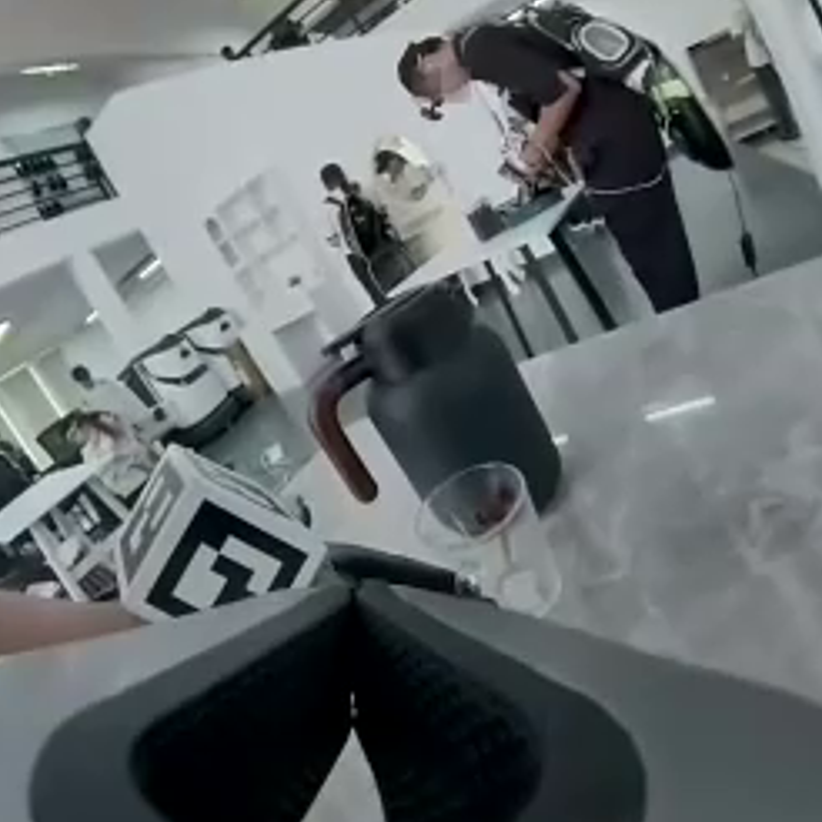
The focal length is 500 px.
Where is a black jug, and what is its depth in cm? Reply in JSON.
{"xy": [446, 389], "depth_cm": 38.3}
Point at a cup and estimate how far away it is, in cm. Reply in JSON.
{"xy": [482, 546], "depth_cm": 28.4}
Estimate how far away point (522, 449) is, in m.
0.40
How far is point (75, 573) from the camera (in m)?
1.84
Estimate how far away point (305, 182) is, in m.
4.23
